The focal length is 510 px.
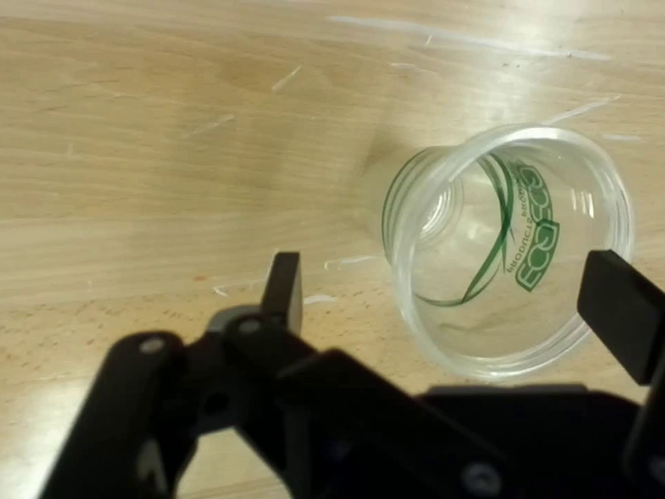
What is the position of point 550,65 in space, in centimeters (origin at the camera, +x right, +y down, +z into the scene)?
(12.2, -10.3, 27.9)

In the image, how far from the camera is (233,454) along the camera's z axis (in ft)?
0.987

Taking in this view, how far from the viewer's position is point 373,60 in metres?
0.258

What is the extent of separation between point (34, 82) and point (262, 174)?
4.14 inches

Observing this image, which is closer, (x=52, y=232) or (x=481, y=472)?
(x=481, y=472)

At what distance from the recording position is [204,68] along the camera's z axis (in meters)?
0.242

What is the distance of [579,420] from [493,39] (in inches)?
9.28

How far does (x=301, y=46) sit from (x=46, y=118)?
0.120m

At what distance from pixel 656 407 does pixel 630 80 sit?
27.8 centimetres

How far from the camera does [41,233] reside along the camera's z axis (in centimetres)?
24.3

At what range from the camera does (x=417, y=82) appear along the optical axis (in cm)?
26.5

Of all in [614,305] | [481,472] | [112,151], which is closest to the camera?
[481,472]

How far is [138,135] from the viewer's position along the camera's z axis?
0.796ft

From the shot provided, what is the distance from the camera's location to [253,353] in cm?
10.4

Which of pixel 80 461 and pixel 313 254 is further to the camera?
pixel 313 254

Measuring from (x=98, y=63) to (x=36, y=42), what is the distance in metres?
0.025

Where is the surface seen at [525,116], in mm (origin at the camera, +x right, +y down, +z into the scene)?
(109, -75, 283)

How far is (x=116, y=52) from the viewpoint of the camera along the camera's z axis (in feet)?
0.767

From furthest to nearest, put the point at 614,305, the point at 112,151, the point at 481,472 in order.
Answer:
the point at 112,151, the point at 614,305, the point at 481,472

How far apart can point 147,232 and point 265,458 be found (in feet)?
0.564

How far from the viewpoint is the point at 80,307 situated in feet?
0.836

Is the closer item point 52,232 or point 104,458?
point 104,458

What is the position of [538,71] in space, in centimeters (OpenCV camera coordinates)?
(11.5, -10.0, 27.8)
